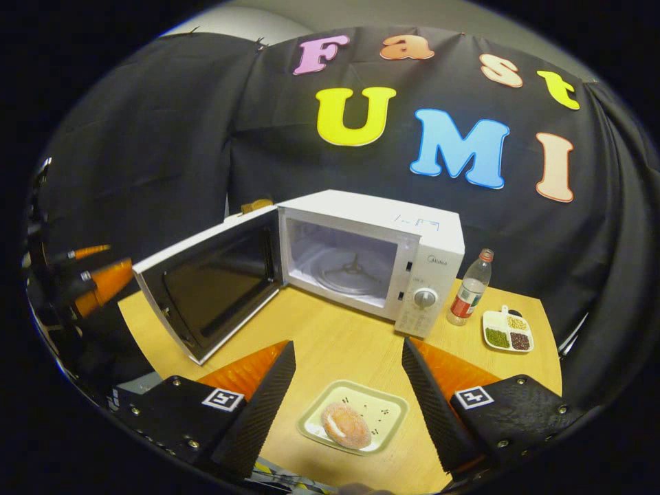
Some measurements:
How far is point (x=352, y=87) from where the picture was taken? Tell me briefly. Somewhere near 652 mm.
What is the distance between point (x=488, y=390) and point (x=460, y=245), measured point to point? Tell me briefly. I get 306 mm.
Depth of point (x=383, y=245) from the viewer? Tell me briefly. It's about 455 mm away.
Camera-to-point (x=488, y=390) range? Tell me briefly. About 53 mm.
So which is further, point (x=460, y=245) or point (x=397, y=177)? Tell me briefly. It's point (x=397, y=177).
Distance from point (x=383, y=245) to point (x=397, y=177)? Tell me briefly. approx 406 mm
So how far away from us is point (x=255, y=360) in this picture? Tell me briefly. The depth is 109 mm.
Measure point (x=375, y=373) to point (x=352, y=87), straight line. Tell me briefly. Just about 1031 mm.
